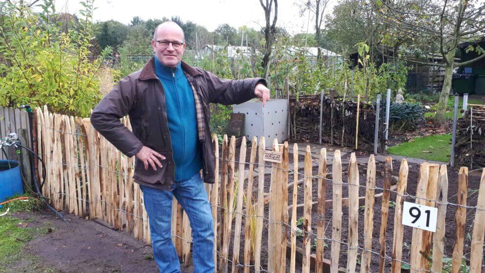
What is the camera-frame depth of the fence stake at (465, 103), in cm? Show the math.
Edge pixels: (466, 93), (463, 116)
True span across the view ≈ 37.9 cm
Span in the image = √((466 − 463)² + (116 − 93)²) = 23 px
Focal length ≈ 360 px
Depth = focal length × true span / span in the image = 360 × 37.9 / 23 = 593.2 cm
